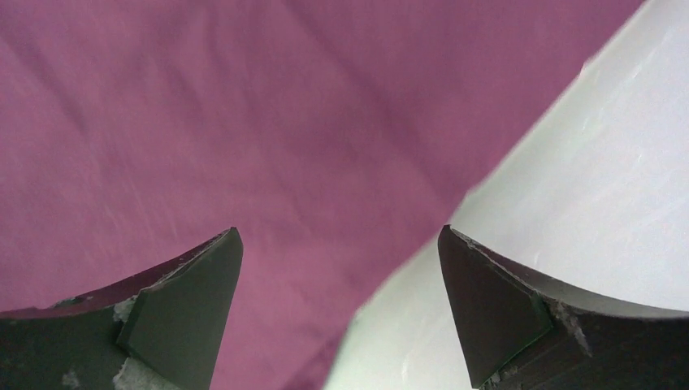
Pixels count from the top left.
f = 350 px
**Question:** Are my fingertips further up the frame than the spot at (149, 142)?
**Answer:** no

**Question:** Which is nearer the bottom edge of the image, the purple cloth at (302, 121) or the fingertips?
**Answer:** the fingertips

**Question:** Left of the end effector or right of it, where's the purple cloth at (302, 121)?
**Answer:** left

